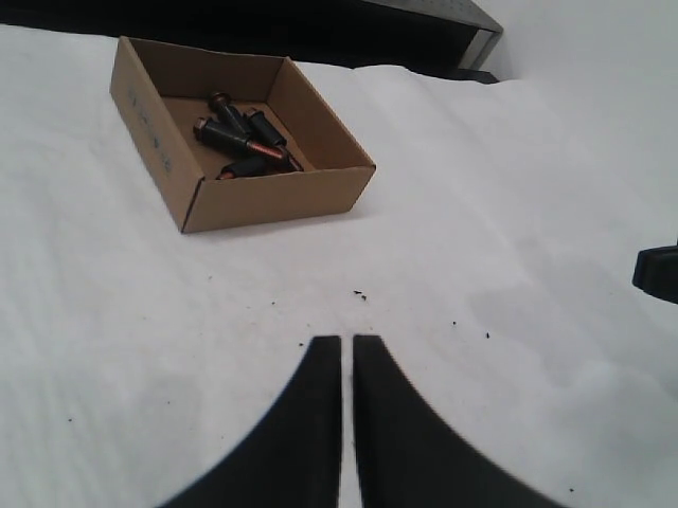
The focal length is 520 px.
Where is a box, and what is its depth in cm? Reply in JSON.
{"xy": [173, 156], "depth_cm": 33.4}
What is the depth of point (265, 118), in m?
0.445
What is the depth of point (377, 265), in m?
0.406
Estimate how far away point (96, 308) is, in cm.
28.1
